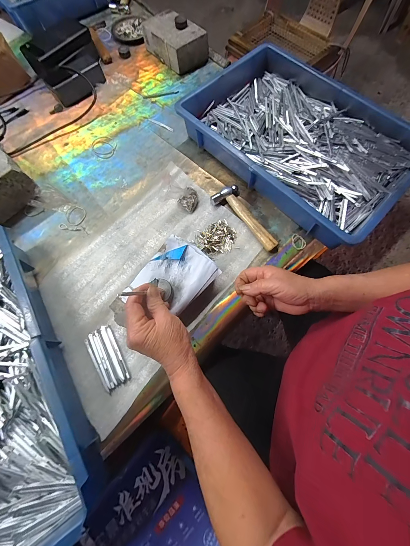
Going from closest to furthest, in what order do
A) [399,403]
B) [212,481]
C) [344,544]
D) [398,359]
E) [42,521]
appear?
[344,544]
[399,403]
[398,359]
[212,481]
[42,521]

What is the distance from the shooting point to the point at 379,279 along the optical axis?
314 millimetres

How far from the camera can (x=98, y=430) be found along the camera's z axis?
14.59 inches

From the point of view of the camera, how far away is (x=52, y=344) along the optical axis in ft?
1.262

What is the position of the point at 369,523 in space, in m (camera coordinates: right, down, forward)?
(0.104, 0.155, 0.165)

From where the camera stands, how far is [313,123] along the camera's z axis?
449 mm

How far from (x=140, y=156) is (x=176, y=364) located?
0.437 m

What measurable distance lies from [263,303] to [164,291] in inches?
5.81

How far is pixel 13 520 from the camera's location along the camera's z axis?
0.311 m

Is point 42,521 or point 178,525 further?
point 178,525

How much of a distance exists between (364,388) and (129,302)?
0.257m

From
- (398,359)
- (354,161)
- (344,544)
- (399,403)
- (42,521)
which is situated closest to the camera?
(344,544)

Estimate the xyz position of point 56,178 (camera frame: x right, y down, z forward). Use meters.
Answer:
(-0.311, -0.206, 0.495)

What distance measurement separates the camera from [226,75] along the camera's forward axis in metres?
0.468

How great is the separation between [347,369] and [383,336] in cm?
4.9

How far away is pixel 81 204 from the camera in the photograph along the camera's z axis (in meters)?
0.478

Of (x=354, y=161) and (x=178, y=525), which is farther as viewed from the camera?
(x=178, y=525)

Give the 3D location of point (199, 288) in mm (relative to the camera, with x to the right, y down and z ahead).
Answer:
(-8, 20, 388)

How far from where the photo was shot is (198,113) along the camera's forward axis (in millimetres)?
489

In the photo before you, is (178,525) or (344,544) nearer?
(344,544)

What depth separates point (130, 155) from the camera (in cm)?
50.9

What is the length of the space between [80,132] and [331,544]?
71.9 cm

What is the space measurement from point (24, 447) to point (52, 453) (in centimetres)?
3.9
